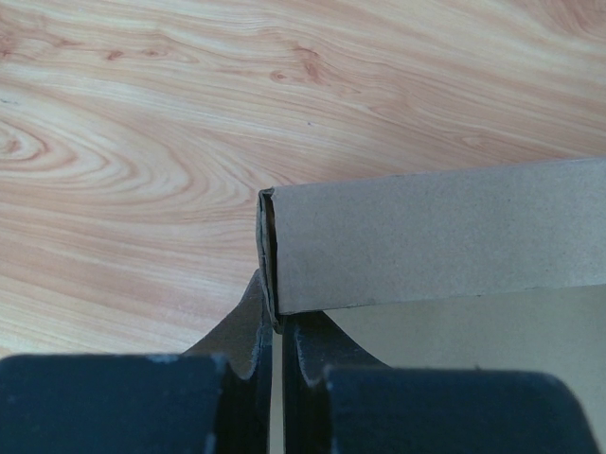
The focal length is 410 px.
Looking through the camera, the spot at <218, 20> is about 239 mm away.
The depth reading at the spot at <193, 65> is 235 mm.
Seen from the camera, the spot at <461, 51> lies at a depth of 243 mm.
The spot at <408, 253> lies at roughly 89 mm from the camera.
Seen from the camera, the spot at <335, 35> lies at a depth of 241 mm.
